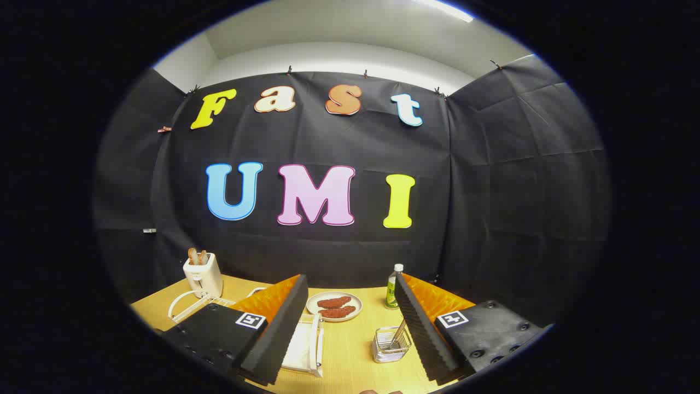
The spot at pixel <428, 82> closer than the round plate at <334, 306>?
no
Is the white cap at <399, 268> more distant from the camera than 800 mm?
no
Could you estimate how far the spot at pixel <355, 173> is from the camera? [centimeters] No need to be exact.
84 cm.
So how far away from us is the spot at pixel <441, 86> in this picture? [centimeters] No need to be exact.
93 cm from the camera.
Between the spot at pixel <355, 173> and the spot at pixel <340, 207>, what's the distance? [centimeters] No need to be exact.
Roughly 20 cm in a straight line.
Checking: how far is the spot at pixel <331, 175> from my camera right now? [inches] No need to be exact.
32 in from the camera.
